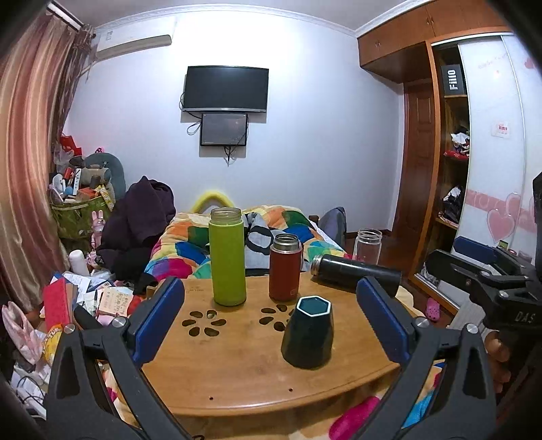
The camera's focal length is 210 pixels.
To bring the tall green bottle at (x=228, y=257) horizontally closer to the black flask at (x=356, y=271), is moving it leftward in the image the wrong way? yes
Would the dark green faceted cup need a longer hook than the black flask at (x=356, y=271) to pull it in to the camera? no
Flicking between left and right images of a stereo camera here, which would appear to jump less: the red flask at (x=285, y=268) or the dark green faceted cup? the red flask
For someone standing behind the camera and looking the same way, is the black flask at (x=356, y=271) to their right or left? right
